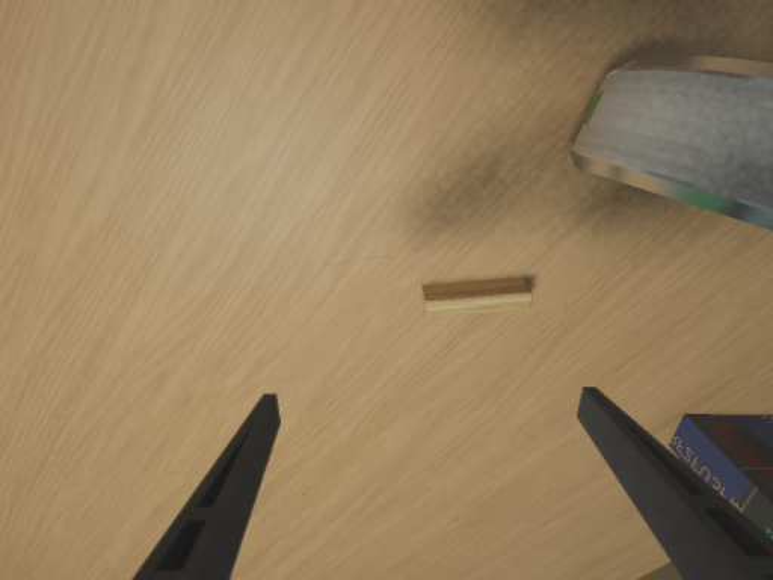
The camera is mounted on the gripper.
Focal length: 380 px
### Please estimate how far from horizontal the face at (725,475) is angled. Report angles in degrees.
90°.

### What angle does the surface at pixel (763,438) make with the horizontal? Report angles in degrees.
90°.

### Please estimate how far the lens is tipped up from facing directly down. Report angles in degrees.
26°.

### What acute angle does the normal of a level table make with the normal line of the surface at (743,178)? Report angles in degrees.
28°.

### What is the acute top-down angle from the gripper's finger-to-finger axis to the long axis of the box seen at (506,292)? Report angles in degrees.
4°.

